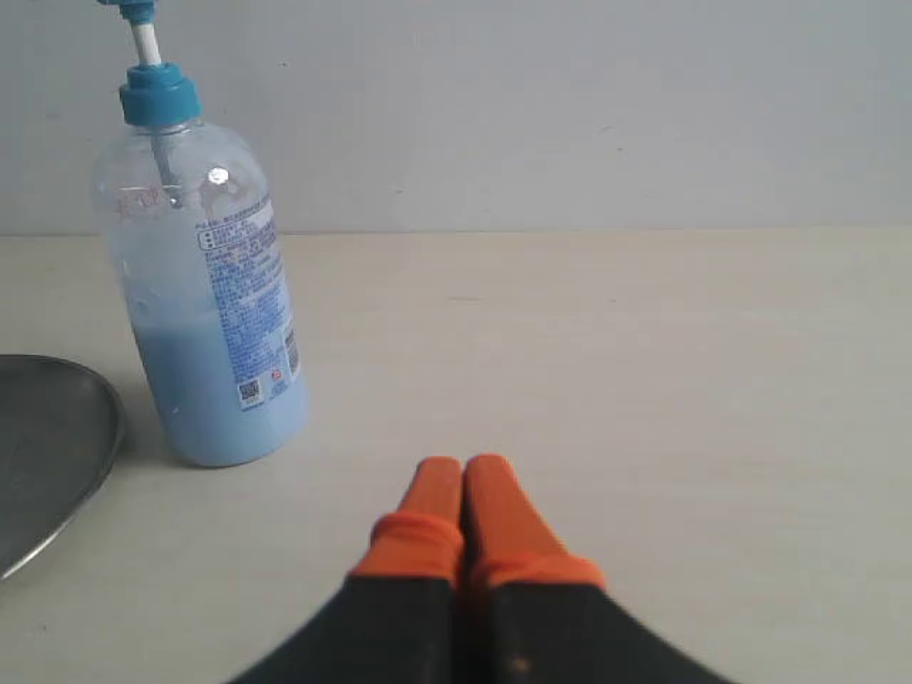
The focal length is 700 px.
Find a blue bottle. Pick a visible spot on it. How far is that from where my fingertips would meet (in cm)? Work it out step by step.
Where the fingertips would meet: pixel (464, 514), depth ≈ 12.0 cm
Blue bottle: pixel (214, 314), depth ≈ 36.9 cm
Forward = object depth - fingertip depth = 36.9 - 12.0 = 24.9 cm
Right of the fingertips ≈ -12.8 cm
Down from the fingertips ≈ -3.5 cm
Total distance = sqrt(forward^2 + right^2 + down^2) = sqrt(24.9^2 + (-12.8)^2 + (-3.5)^2) = 28.2 cm
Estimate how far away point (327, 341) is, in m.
0.533
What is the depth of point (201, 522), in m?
0.380
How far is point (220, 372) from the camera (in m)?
0.384
